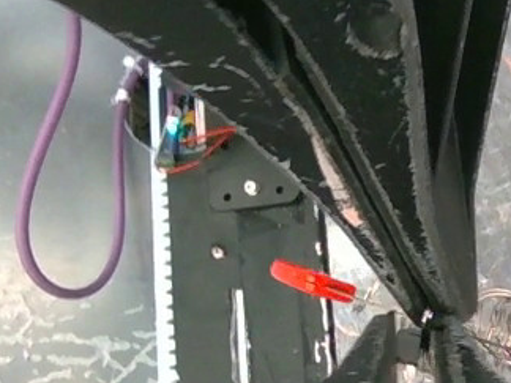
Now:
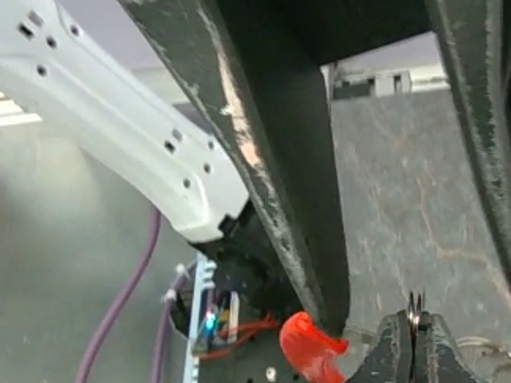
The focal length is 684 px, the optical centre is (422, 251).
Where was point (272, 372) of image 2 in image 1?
[251, 186]
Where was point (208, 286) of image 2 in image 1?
[166, 83]
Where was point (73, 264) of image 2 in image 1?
[0, 59]
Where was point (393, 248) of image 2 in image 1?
hidden
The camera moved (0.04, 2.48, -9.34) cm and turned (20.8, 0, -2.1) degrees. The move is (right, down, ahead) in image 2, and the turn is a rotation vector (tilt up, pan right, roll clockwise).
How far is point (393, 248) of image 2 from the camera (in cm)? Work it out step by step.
Match in image 1: hidden, so can't triangulate
Depth ≈ 64.0 cm
